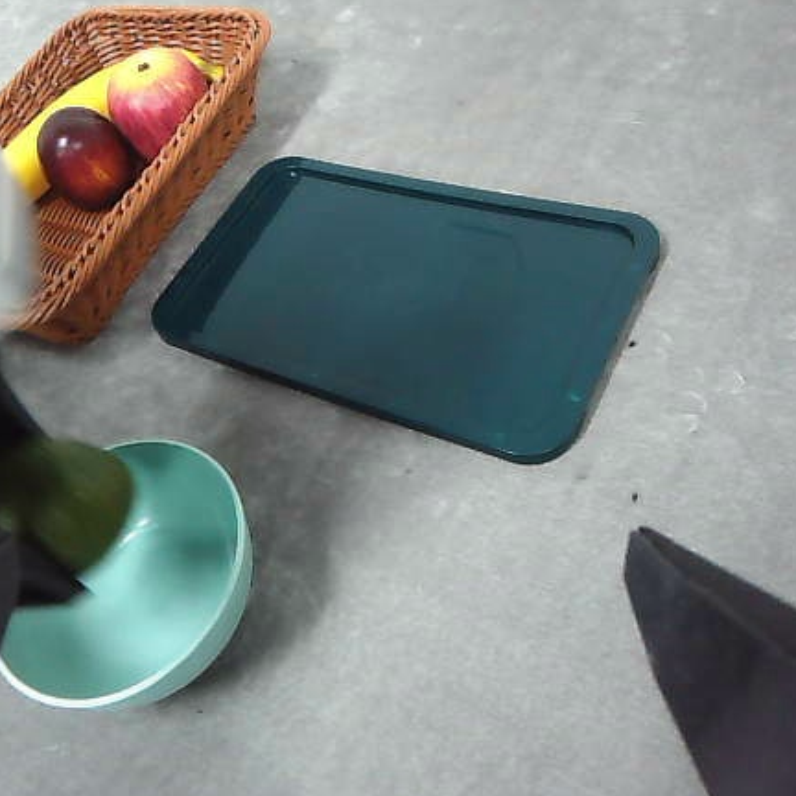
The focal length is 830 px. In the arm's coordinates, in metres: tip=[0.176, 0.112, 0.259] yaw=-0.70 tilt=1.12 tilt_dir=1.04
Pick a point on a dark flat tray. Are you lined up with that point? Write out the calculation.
Dark flat tray: pixel (417, 304)
Spot straight below the gripper: below the picture
Gap right in the picture ≈ -0.018 m
Gap up in the picture ≈ 0.268 m
Picture right, in the arm's axes = (cos(yaw), sin(yaw)) = (cos(-0.70), sin(-0.70)) = (0.765, -0.644)
Picture up, in the arm's axes = (-sin(yaw), cos(yaw)) = (0.644, 0.765)
Move = gap right × picture right + gap up × picture up = -0.018 × (0.765, -0.644) + 0.268 × (0.644, 0.765) = (0.159, 0.217) m
New position = tip + move = (0.176, 0.112) + (0.159, 0.217) = (0.335, 0.329) m
Distance to move = √(0.159² + 0.217²) = 0.269 m
Lined up (within 0.02 m)? 0.269 ≥ 0.02, so no
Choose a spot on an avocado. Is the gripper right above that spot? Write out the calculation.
Avocado: pixel (67, 498)
Spot straight below the gripper: below the picture
Gap right in the picture ≈ -0.132 m
Gap up in the picture ≈ 0.099 m
Picture right, in the arm's axes = (cos(yaw), sin(yaw)) = (cos(-0.70), sin(-0.70)) = (0.765, -0.644)
Picture up, in the arm's axes = (-sin(yaw), cos(yaw)) = (0.644, 0.765)
Move = gap right × picture right + gap up × picture up = -0.132 × (0.765, -0.644) + 0.099 × (0.644, 0.765) = (-0.037, 0.161) m
New position = tip + move = (0.176, 0.112) + (-0.037, 0.161) = (0.139, 0.273) m
Distance to move = √((-0.037)² + 0.161²) = 0.165 m
Lined up (within 0.02 m)? 0.165 ≥ 0.02, so no
